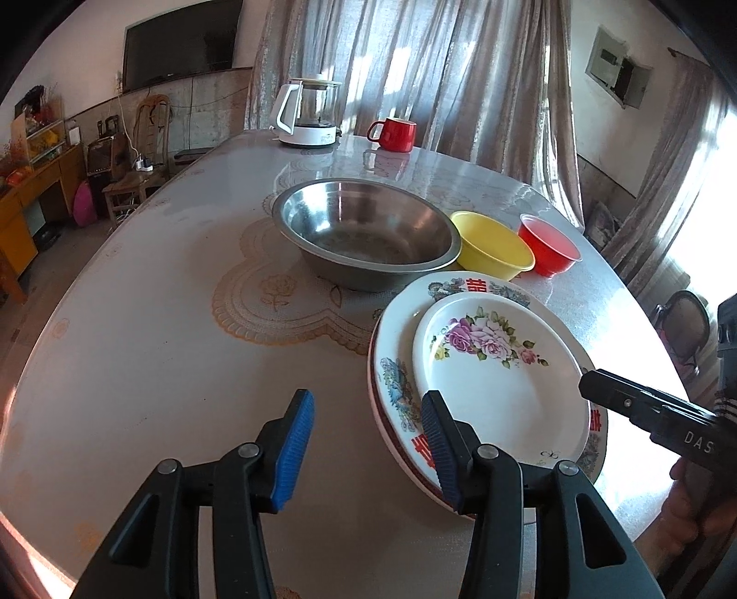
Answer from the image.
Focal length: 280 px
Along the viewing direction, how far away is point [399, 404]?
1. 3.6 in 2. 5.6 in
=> 2
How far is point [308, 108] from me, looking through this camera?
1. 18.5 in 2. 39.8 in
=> 1
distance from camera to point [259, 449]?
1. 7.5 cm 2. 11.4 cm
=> 1
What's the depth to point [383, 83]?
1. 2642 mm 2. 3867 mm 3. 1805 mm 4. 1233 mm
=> 4
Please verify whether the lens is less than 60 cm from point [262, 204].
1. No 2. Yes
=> 2
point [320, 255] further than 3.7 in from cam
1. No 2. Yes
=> 2
